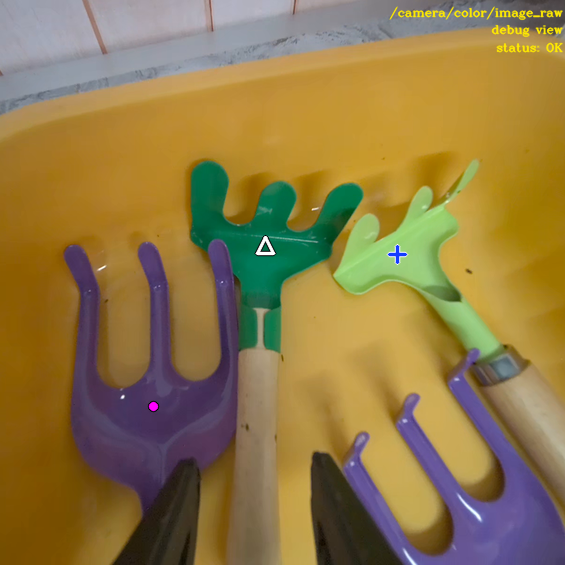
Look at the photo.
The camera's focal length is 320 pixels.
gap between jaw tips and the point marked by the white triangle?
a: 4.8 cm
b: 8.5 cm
b: 8.5 cm
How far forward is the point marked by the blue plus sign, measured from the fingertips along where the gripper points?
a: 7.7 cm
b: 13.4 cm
a: 7.7 cm
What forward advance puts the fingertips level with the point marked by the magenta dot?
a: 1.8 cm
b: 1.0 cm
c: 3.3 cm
c: 3.3 cm
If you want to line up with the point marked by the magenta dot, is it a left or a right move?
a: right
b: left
b: left
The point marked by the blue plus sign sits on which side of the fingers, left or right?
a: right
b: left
a: right
